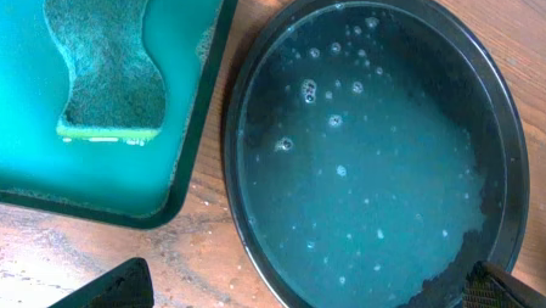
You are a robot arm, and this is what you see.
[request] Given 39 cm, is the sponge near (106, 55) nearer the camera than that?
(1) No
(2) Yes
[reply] (2) Yes
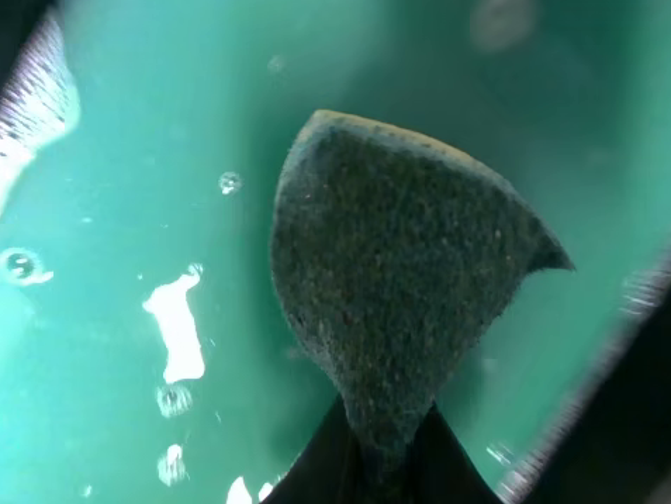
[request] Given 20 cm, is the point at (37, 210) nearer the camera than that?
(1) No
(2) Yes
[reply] (2) Yes
